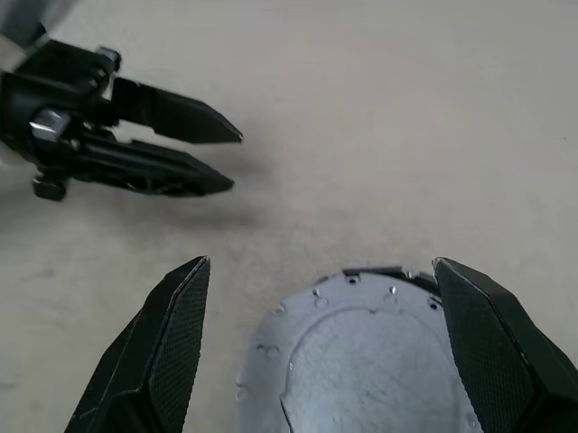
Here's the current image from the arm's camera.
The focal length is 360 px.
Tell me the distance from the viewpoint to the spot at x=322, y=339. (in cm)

12.0

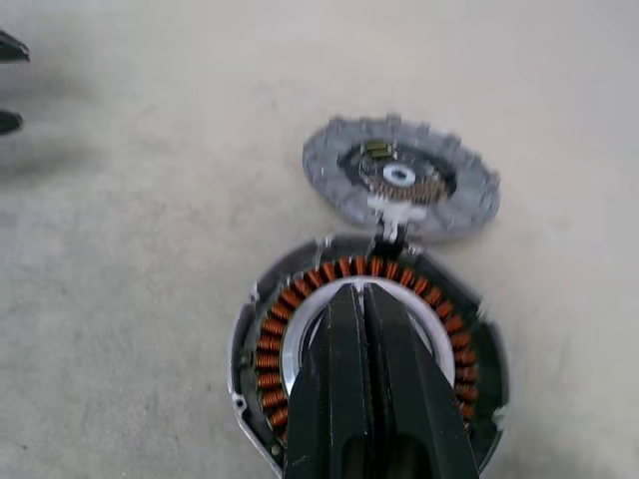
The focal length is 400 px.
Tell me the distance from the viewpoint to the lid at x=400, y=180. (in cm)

16.5

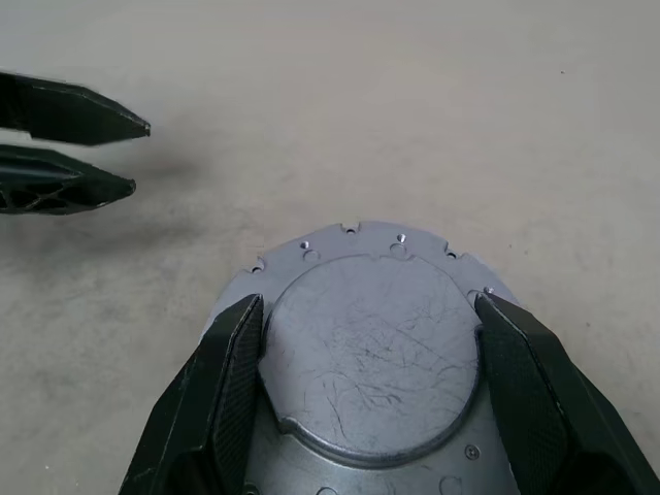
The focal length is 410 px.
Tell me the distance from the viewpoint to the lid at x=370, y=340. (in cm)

9.8

